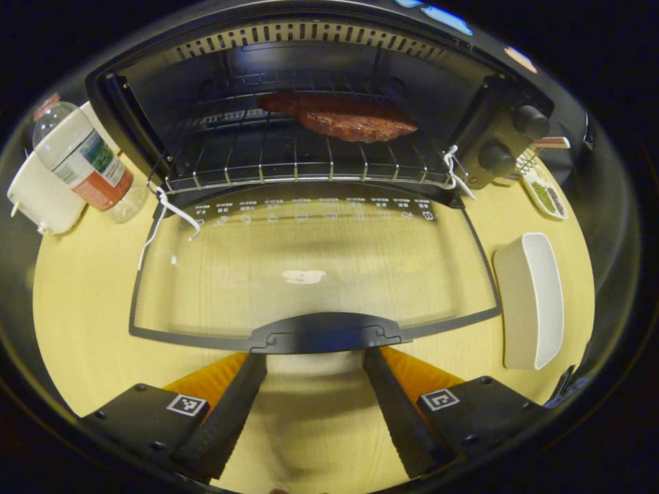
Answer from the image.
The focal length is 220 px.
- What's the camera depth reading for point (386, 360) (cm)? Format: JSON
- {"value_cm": 11.4}
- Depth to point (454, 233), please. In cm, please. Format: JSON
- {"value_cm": 19.1}
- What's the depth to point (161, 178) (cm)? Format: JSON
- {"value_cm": 13.6}
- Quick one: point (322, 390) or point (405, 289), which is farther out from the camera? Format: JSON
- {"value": "point (405, 289)"}
